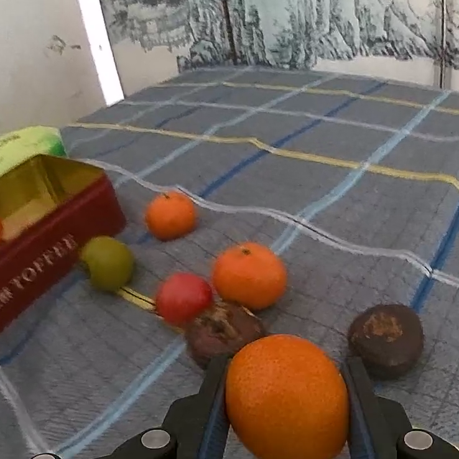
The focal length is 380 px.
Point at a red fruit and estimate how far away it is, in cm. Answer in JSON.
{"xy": [184, 296], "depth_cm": 19.9}
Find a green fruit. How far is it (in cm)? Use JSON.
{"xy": [104, 257], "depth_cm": 22.8}
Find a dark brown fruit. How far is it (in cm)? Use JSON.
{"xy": [384, 335], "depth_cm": 17.1}
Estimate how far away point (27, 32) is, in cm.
80.3
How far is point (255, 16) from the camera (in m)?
0.73
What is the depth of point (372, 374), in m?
0.17
